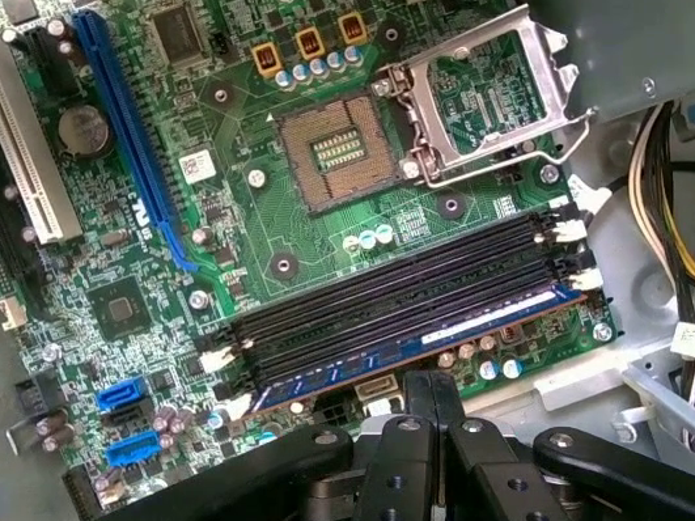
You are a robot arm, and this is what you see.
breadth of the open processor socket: 3.9 centimetres
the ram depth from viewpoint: 20.0 centimetres
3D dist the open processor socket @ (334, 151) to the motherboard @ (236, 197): 4.5 centimetres
